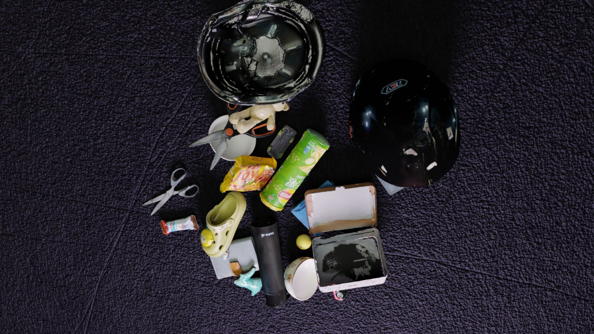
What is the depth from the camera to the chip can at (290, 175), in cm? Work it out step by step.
Edge pixels: (321, 134), (267, 206)
Real span across the view ≈ 22.7 cm
Apparent span = √((321 - 267)² + (206 - 134)²) = 90 px
Focal length ≈ 430 px
Distance = focal length × real span / apparent span = 430 × 22.7 / 90 = 108.5 cm
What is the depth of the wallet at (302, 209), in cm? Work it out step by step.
Edge pixels: (329, 180), (302, 224)
Real span across the view ≈ 13.4 cm
Apparent span = √((329 - 302)² + (224 - 180)²) = 52 px
Distance = focal length × real span / apparent span = 430 × 13.4 / 52 = 110.8 cm
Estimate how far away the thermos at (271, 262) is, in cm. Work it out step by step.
Edge pixels: (263, 218), (275, 308)
Real span across the view ≈ 24.7 cm
Apparent span = √((275 - 263)² + (308 - 218)²) = 91 px
Distance = focal length × real span / apparent span = 430 × 24.7 / 91 = 116.7 cm
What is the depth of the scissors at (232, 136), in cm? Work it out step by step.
Edge pixels: (189, 146), (287, 108)
Real span across the view ≈ 25.1 cm
Apparent span = √((287 - 189)² + (146 - 108)²) = 105 px
Distance = focal length × real span / apparent span = 430 × 25.1 / 105 = 102.8 cm
